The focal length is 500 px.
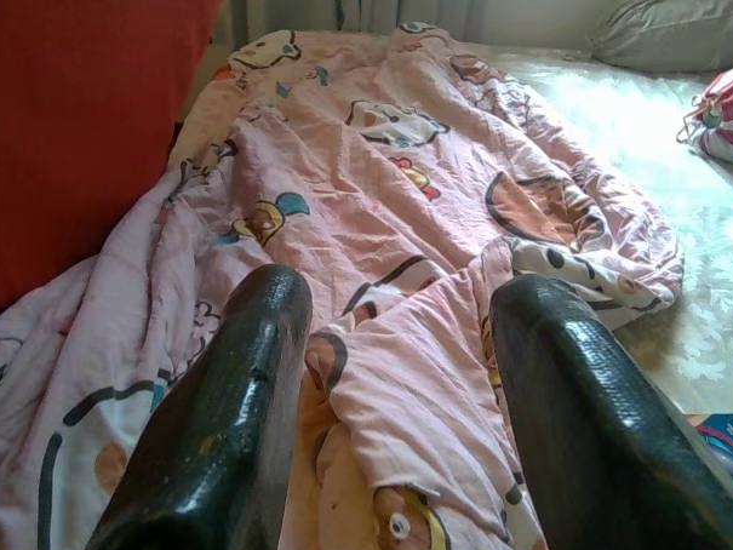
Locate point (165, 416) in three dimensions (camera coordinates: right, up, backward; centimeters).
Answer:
(-2.7, -1.9, -6.5)

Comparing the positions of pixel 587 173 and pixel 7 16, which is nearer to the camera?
pixel 7 16

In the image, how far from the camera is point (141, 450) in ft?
0.211

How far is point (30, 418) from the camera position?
360 millimetres

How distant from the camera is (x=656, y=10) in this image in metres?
1.273

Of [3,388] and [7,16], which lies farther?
[3,388]

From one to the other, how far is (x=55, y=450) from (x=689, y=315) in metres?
0.689

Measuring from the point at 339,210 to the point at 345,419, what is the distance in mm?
380

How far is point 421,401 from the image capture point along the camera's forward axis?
1.276 feet

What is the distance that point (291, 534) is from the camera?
36.2 cm

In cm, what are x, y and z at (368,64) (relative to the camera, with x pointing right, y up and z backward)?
(0.4, 48.2, -112.4)

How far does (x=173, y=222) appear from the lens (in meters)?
0.587

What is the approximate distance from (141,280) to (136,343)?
0.082 meters

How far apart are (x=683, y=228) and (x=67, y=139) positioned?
836mm

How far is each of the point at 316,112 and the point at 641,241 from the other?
556 millimetres

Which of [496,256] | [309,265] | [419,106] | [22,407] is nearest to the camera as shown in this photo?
[22,407]

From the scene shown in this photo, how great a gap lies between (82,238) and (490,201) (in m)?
0.543

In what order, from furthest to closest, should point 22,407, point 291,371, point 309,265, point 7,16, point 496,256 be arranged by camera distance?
point 309,265 > point 496,256 > point 22,407 > point 7,16 > point 291,371

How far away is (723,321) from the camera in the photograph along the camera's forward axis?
2.015 ft

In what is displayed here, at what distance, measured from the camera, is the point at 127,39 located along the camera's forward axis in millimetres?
441

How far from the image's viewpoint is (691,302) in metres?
0.635

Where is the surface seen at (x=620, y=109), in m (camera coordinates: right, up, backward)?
(0.577, 0.375, -1.107)

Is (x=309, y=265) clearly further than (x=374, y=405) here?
Yes
